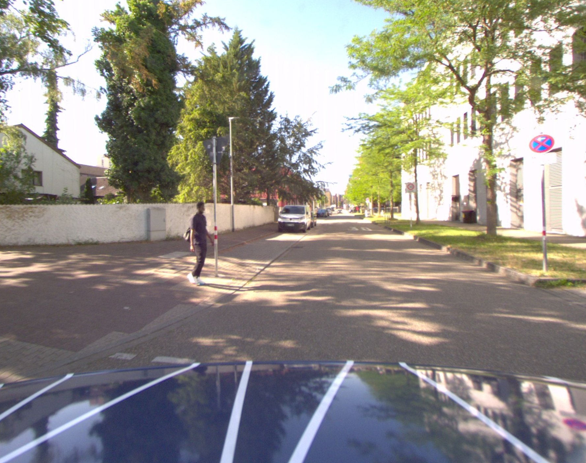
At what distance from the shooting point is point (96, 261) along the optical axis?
8.43 metres

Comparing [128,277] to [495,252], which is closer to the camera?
[128,277]

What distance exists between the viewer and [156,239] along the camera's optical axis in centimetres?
1230

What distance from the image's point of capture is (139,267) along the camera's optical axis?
303 inches

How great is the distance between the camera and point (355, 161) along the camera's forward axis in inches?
1850

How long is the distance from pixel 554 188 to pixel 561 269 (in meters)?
11.6

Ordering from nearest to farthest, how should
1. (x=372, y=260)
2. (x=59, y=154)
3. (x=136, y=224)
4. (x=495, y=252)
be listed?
(x=372, y=260) → (x=495, y=252) → (x=136, y=224) → (x=59, y=154)

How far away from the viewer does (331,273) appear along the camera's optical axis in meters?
8.29

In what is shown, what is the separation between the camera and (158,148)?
13.0 metres

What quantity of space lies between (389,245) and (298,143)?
683 inches

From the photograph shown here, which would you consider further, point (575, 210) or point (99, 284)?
point (575, 210)

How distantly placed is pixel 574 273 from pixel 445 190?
26257mm

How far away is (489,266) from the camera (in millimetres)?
8889

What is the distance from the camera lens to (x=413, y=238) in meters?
16.5

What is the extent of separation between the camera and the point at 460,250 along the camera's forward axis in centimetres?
1139

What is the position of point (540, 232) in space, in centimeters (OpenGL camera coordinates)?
(1286, 4, -1798)

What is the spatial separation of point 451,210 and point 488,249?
21.0 m

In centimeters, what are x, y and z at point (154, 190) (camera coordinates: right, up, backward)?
(-676, 201, -1365)

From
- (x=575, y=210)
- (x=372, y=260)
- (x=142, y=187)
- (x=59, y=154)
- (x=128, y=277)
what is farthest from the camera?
(x=59, y=154)

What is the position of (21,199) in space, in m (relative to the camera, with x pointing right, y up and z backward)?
(-10.36, 1.21, -9.97)

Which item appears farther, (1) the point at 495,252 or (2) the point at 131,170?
(2) the point at 131,170

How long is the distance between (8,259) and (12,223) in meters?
2.33

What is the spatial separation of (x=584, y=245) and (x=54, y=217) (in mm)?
20268
